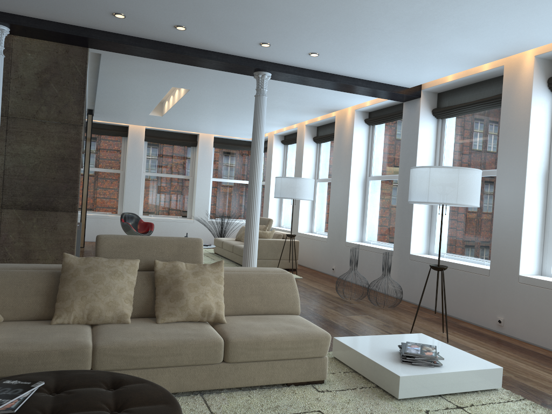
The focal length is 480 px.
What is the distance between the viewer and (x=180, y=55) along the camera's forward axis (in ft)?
18.2

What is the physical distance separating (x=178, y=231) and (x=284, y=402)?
10126 mm

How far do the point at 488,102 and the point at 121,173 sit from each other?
9.36m

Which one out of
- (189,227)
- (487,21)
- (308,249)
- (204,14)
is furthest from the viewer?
(189,227)

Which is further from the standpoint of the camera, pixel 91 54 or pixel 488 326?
pixel 91 54

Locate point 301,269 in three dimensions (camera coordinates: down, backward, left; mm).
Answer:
(1231, -9454, -496)

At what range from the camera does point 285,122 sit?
1011 cm

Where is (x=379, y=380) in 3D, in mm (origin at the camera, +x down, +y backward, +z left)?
(1204, -3321, -717)

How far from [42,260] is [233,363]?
11.0ft

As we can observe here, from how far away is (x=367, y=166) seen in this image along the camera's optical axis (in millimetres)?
8525

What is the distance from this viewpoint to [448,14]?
13.6 ft

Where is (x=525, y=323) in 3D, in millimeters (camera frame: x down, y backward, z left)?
(1206, -4964, -2589)

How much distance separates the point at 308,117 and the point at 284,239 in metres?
2.44

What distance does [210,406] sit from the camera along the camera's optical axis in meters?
2.84

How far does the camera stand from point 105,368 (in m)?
2.78

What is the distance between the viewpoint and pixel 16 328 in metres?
2.90

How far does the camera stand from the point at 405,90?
6.65 m

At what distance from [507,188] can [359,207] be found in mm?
3415

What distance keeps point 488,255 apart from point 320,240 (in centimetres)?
386

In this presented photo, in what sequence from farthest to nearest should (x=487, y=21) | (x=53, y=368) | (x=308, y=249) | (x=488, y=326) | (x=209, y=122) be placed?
(x=209, y=122)
(x=308, y=249)
(x=488, y=326)
(x=487, y=21)
(x=53, y=368)

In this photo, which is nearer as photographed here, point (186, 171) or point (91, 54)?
point (91, 54)

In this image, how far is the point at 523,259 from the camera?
5.09 meters

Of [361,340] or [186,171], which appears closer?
[361,340]
